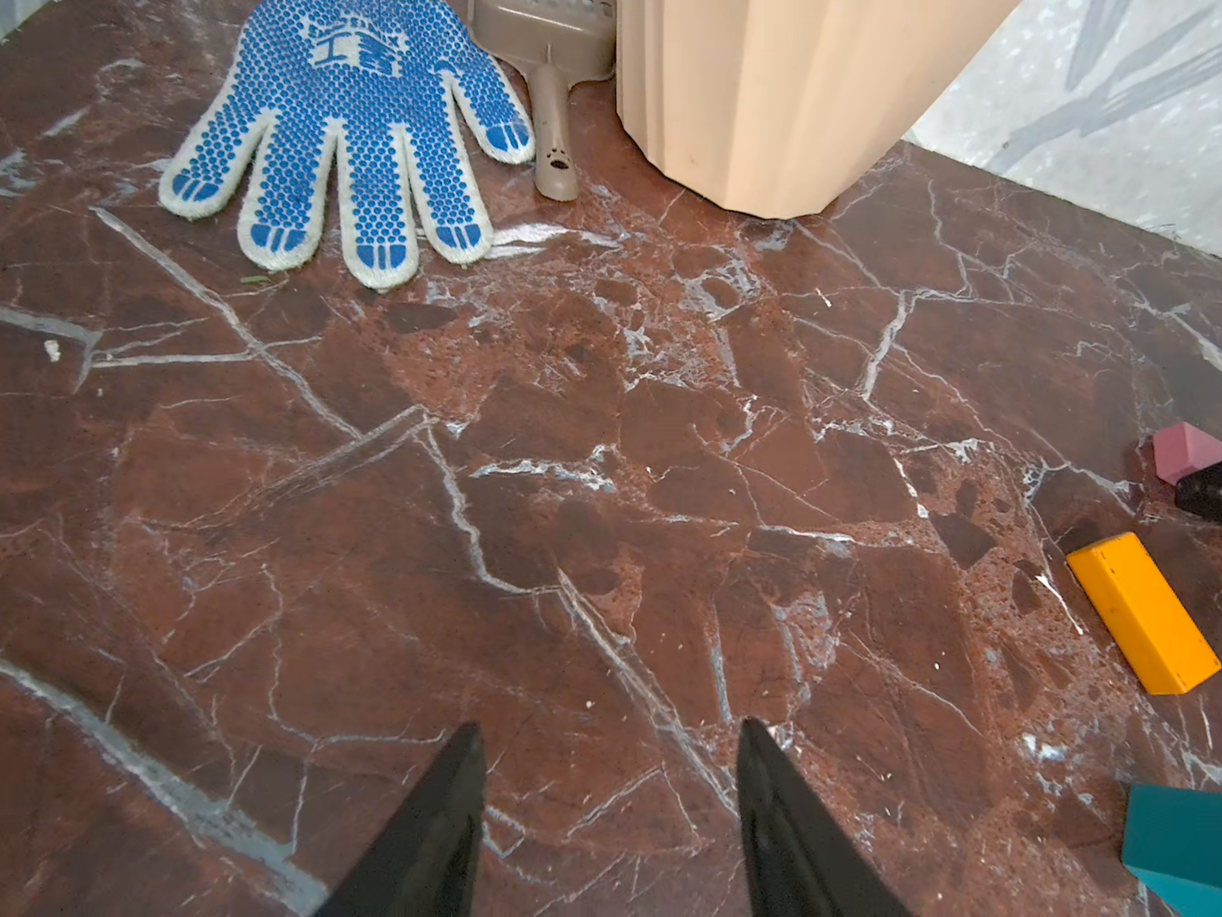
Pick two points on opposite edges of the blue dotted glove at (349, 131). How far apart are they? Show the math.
Physical size ~ 13.2 cm
Edge pixels: (232, 68), (483, 204)
Size in the image = sqrt((483 - 232)**2 + (204 - 68)**2) = 285 px
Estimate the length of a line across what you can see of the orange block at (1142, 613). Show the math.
Physical size ~ 3.2 cm
Edge pixels: (1112, 633), (1174, 593)
Size in the image = sqrt((1174 - 1112)**2 + (633 - 593)**2) = 74 px
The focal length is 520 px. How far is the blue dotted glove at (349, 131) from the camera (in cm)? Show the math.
Distance = focal length * physical size / size in the image = 520 * 13.2 / 285 = 24.1 cm
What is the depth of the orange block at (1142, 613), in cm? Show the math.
Distance = focal length * physical size / size in the image = 520 * 3.2 / 74 = 22.5 cm
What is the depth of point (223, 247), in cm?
20.9
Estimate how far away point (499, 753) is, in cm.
16.0
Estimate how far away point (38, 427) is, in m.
0.169
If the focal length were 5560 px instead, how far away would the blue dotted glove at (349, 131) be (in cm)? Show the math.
Distance = focal length * physical size / size in the image = 5560 * 13.2 / 285 = 257.5 cm
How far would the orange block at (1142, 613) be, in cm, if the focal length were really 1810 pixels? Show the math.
Distance = focal length * physical size / size in the image = 1810 * 3.2 / 74 = 78.3 cm
